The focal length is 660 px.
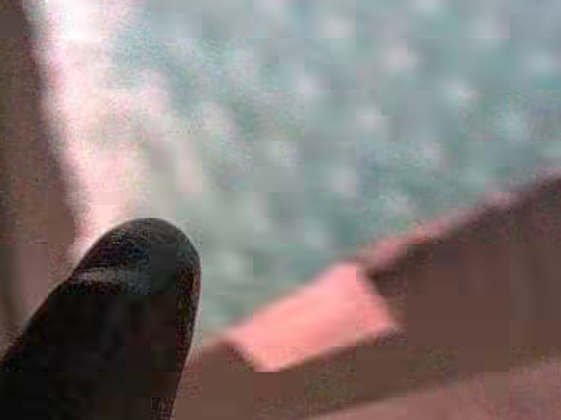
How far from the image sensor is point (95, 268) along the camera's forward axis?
0.281ft

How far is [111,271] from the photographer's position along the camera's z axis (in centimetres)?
8.4

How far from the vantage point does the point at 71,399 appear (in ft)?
0.214

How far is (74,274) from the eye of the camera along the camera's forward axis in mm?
86

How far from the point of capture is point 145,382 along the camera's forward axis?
80 mm

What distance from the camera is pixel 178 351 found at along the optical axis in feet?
0.312

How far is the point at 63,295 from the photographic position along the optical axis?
0.079m

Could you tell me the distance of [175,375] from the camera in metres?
0.097

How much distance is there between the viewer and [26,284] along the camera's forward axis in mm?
310
